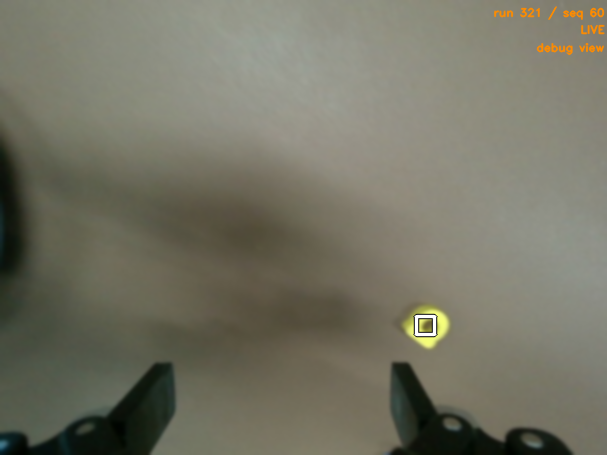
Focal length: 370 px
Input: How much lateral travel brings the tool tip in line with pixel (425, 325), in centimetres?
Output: 8.8 centimeters right
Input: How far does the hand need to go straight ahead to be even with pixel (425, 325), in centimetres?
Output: Roughly 7.7 centimeters
